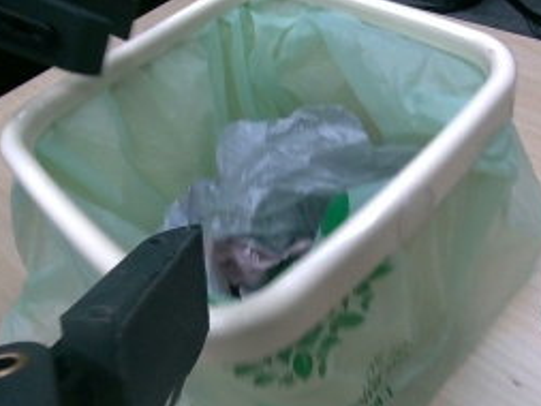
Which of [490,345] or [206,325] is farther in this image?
[490,345]

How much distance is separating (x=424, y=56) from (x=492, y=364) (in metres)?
0.160

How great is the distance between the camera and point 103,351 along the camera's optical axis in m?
0.064

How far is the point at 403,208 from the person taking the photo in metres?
0.130

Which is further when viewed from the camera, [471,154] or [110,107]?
[110,107]

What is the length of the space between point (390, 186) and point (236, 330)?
6.0 cm

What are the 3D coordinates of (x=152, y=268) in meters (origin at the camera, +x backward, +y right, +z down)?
(-0.078, -0.019, 0.011)

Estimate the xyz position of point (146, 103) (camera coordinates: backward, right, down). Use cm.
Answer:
(-23.3, -5.8, -4.7)

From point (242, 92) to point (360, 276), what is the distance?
0.519 feet

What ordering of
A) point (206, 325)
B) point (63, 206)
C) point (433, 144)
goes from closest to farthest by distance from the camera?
point (206, 325)
point (433, 144)
point (63, 206)

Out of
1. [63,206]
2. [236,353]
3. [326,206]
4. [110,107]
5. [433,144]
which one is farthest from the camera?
[110,107]

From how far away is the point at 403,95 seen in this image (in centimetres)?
18.9

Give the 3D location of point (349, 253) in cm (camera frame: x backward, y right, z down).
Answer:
(-12.4, 2.2, 1.4)

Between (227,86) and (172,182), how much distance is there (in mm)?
59

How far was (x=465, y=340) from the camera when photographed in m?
0.239

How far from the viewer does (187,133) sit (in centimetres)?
25.0

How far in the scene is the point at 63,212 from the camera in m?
0.160

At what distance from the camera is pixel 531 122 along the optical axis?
334 millimetres

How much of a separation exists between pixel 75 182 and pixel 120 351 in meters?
0.166

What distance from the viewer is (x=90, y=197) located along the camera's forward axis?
0.220 meters

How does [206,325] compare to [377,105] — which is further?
[377,105]

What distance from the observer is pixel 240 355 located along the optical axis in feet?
0.381
